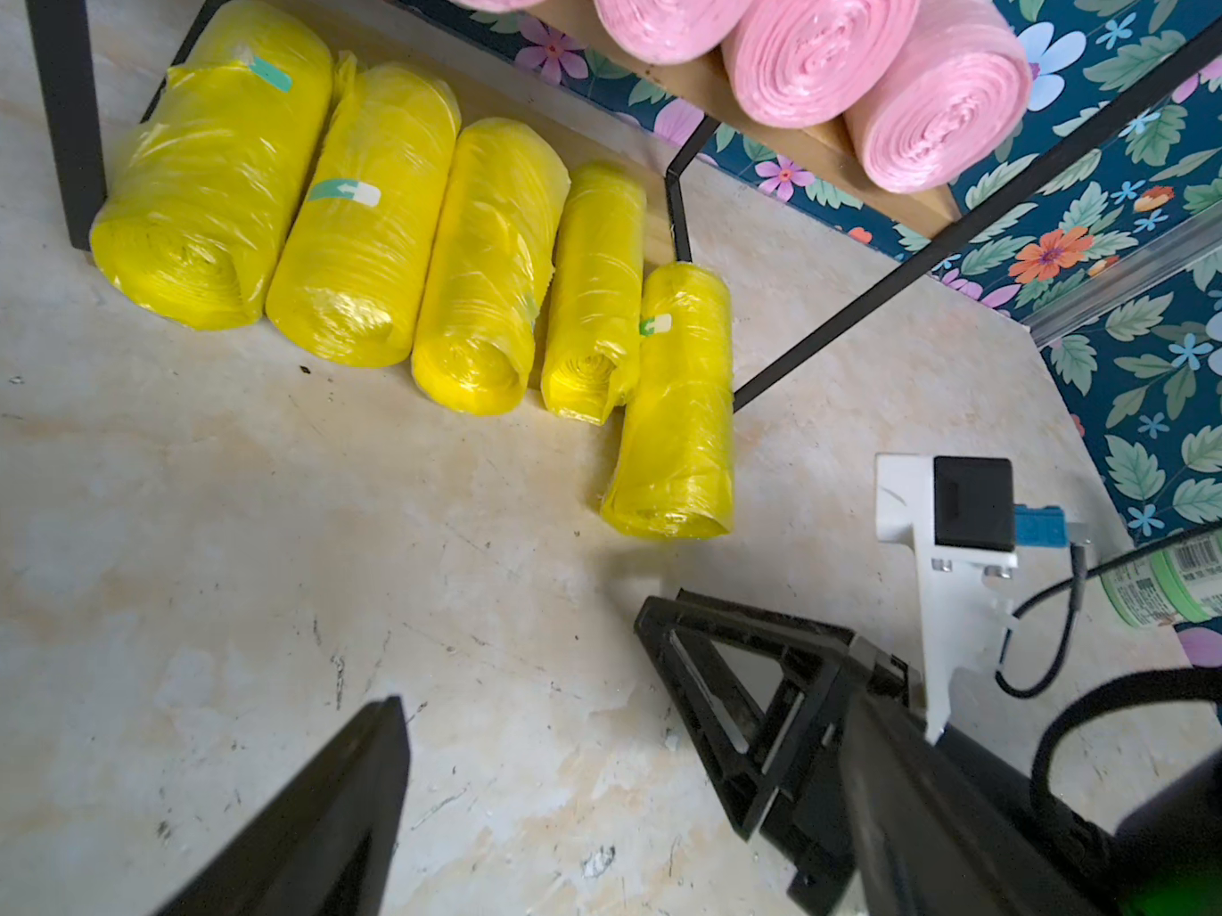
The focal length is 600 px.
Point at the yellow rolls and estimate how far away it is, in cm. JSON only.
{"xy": [366, 213], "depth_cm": 23.6}
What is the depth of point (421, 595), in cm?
23.7
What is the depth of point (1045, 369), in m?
0.747
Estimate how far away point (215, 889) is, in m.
0.062
